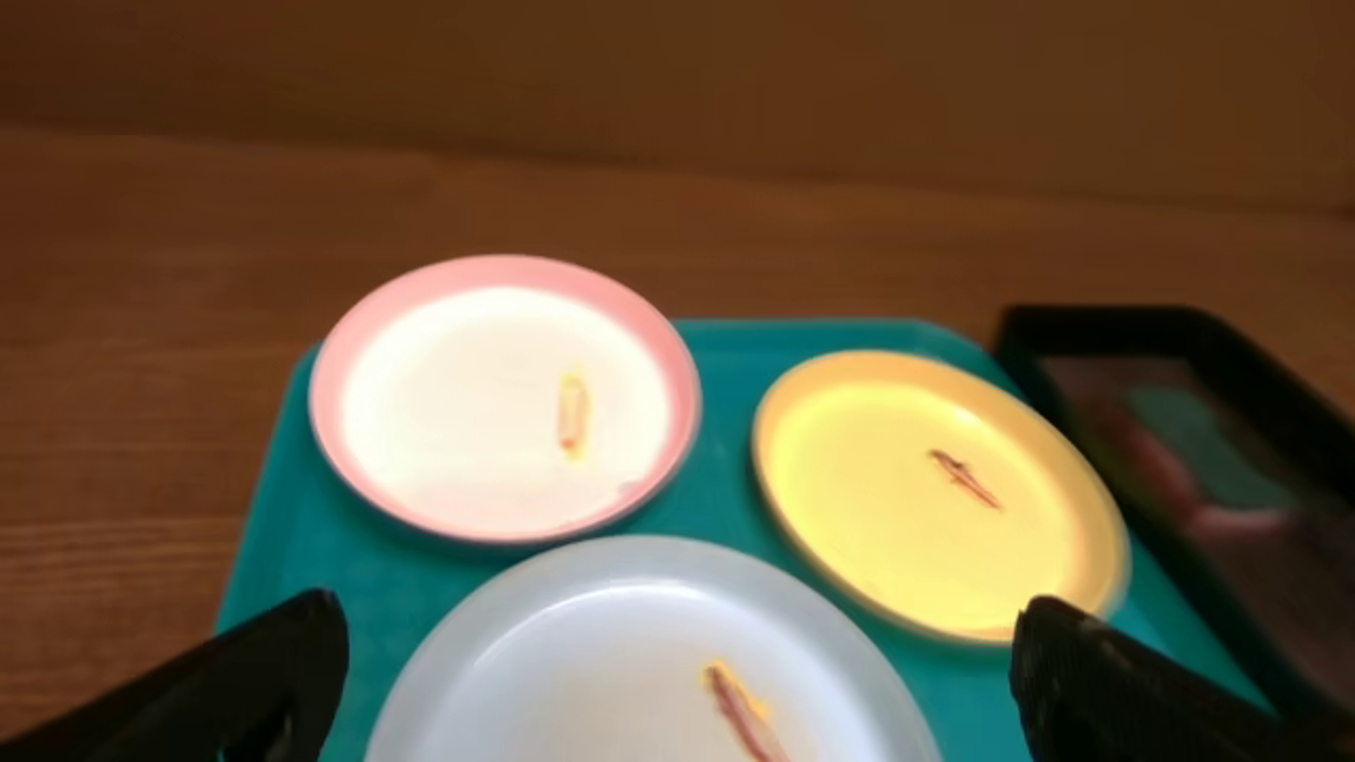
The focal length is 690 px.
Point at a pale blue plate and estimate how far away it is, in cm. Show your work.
Position in the image: (657, 667)
Edge pixels: (418, 648), (877, 648)
Span in the image = 877 - 418 = 459 px
Actual span ~ 17.1 cm
Depth = focal length * actual span / span in the image = 690 * 17.1 / 459 = 25.7 cm
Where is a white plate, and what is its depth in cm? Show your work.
Position in the image: (504, 396)
Edge pixels: (310, 398), (699, 398)
Span in the image = 699 - 310 = 389 px
Actual span ~ 18.7 cm
Depth = focal length * actual span / span in the image = 690 * 18.7 / 389 = 33.2 cm
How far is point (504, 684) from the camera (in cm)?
25.1
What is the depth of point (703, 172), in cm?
61.9
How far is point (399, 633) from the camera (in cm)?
26.8
